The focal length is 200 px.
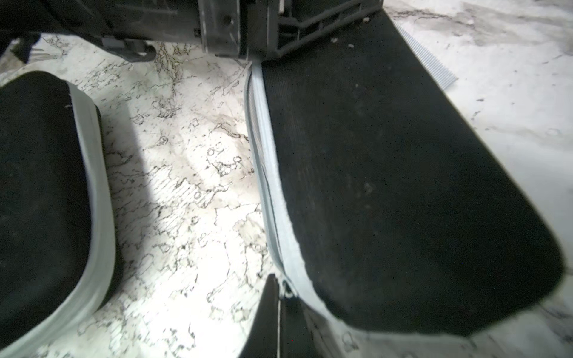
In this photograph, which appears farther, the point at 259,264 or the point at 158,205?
the point at 158,205

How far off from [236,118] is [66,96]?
0.414 ft

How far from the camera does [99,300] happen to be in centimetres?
10.5

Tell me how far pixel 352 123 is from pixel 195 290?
0.118 metres

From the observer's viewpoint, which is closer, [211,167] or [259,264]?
[259,264]

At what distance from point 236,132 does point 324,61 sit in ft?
0.251

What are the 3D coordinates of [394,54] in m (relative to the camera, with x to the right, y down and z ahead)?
(0.063, -0.061, 0.109)

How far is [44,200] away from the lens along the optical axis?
106 millimetres

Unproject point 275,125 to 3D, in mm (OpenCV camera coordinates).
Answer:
(-2, -22, 99)

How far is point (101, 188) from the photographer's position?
0.126 metres

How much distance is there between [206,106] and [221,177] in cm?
6.6

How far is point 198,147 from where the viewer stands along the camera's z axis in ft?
0.501

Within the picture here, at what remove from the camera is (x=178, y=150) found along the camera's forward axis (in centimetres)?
15.5

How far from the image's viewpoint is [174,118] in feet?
0.559

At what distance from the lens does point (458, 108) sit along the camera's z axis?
124 millimetres

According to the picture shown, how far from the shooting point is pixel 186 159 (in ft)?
0.494

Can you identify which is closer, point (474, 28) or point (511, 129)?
point (511, 129)

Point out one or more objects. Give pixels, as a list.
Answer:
- black sleeve (387, 186)
